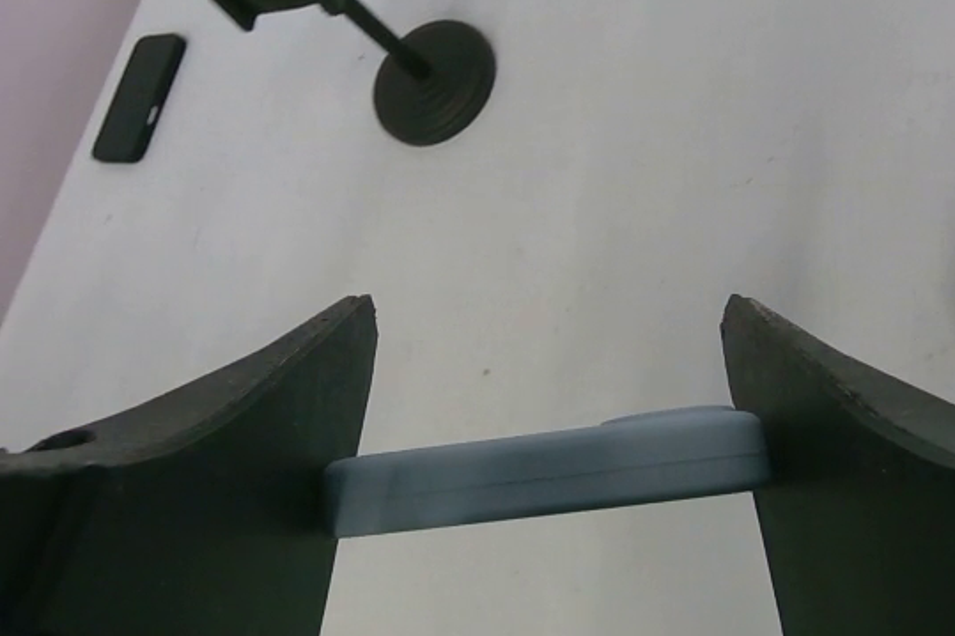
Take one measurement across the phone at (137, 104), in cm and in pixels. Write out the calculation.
True span ≈ 15.0 cm
Opposite edges: (114, 162), (166, 34)
Span in pixels = √((166 − 114)² + (162 − 34)²) = 138 px
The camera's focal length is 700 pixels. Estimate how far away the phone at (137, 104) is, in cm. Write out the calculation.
Distance from the camera = focal length × true span / span in pixels = 700 × 15.0 / 138 = 76.1 cm
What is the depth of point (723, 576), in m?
0.372
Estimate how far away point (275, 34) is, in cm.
68.8
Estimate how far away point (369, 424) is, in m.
0.494
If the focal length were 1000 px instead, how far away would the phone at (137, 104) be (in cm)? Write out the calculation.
Distance from the camera = focal length × true span / span in pixels = 1000 × 15.0 / 138 = 108.7 cm
